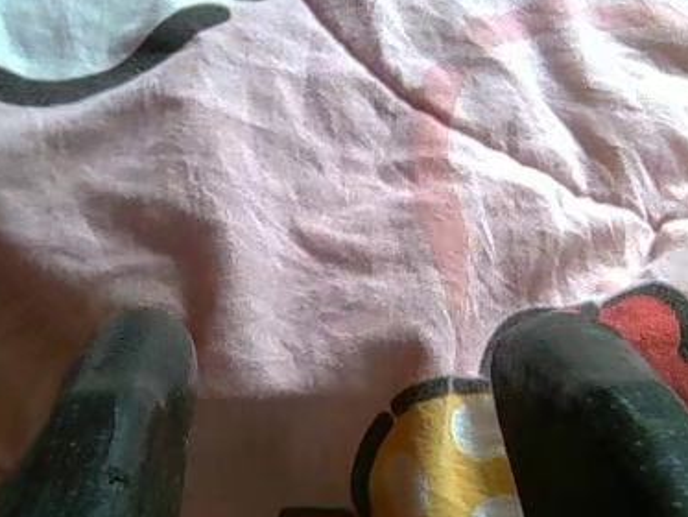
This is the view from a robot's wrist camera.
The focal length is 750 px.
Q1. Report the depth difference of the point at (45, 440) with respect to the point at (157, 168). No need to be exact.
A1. Estimated -11 centimeters.

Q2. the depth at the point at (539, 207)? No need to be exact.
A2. Roughly 18 centimeters.

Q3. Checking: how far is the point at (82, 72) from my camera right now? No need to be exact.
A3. I'd say 18 centimeters.

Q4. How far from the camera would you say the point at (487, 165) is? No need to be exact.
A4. About 18 centimeters from the camera.

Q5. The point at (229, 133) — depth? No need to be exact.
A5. Roughly 18 centimeters.

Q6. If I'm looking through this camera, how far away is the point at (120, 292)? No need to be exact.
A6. Looks like 17 centimeters.

